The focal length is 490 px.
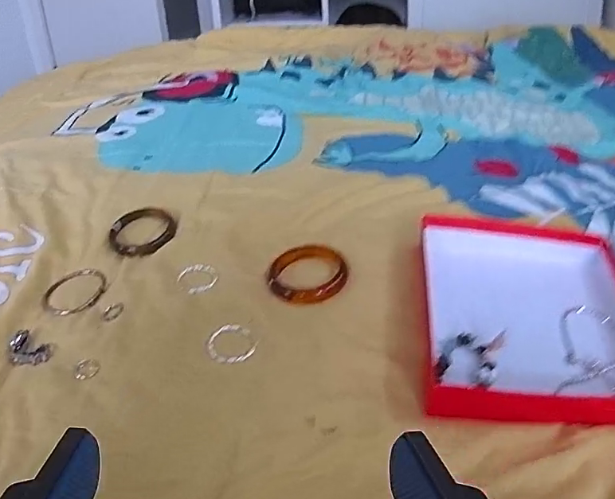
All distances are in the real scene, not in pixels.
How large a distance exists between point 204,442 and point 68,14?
2.368m

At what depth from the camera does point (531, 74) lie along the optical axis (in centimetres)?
98.7

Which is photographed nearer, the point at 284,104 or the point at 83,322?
the point at 83,322

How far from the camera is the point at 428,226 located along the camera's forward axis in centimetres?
46.8

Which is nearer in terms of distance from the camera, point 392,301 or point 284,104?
point 392,301

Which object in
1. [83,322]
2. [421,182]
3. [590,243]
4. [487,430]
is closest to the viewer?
[487,430]

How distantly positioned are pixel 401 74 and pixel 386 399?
768 millimetres

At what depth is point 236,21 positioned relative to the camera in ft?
5.571

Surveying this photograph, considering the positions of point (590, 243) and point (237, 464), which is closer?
point (237, 464)

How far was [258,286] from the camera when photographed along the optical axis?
0.451m

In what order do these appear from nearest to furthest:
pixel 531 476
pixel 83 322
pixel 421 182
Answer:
pixel 531 476 → pixel 83 322 → pixel 421 182

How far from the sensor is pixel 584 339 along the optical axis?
15.17 inches

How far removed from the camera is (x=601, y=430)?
0.309 metres

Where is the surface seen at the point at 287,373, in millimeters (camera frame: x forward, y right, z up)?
(366, -14, -94)

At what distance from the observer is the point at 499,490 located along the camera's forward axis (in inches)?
11.03

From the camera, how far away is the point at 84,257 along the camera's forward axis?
49.7cm

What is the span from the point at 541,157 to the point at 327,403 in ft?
1.661

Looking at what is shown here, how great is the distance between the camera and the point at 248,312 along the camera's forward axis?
1.393ft

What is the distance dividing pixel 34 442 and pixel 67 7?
91.65 inches

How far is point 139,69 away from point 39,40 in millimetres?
1565

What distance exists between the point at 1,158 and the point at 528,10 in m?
1.646

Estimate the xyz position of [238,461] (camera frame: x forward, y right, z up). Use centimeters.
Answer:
(30.3, -4.4, -14.1)

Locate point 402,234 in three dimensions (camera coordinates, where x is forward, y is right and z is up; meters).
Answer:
(0.503, 0.099, 0.017)
